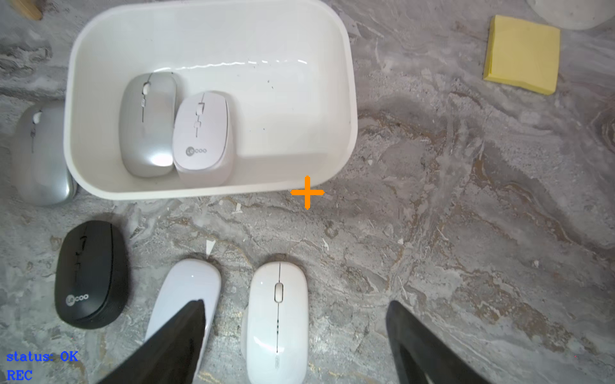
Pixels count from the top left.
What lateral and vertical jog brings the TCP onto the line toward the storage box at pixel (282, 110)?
1.6 cm to the left; 5.3 cm up
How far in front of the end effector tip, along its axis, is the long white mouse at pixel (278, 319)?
6.5 cm
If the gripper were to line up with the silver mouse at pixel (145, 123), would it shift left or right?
Left
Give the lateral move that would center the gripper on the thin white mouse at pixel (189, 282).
10.6 cm to the left
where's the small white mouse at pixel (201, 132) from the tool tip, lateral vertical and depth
9.6 cm to the left; 3.9 cm up; 15.3 cm forward
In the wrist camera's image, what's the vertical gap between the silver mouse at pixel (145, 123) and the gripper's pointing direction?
4.5 cm up
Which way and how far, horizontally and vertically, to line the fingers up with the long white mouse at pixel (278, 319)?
1.6 cm to the left; 10.1 cm down
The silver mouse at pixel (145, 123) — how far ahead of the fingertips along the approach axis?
16.6 cm
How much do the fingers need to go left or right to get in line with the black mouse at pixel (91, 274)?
19.4 cm to the left
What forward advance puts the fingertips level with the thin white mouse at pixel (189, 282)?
8.8 cm
